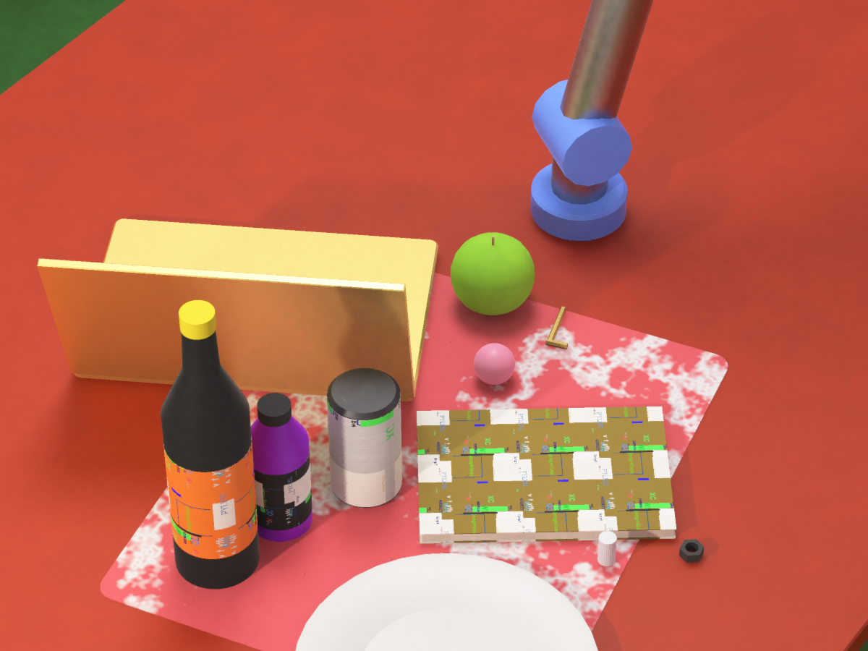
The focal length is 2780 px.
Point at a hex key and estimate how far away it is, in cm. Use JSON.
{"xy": [555, 330], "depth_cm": 271.1}
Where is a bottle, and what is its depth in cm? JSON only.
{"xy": [281, 471], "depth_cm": 245.5}
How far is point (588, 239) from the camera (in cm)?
281.2
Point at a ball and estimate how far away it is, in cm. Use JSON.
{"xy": [494, 364], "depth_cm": 263.7}
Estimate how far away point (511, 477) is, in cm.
255.7
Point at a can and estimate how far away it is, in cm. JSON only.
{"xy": [364, 437], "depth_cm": 247.9}
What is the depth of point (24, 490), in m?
2.566
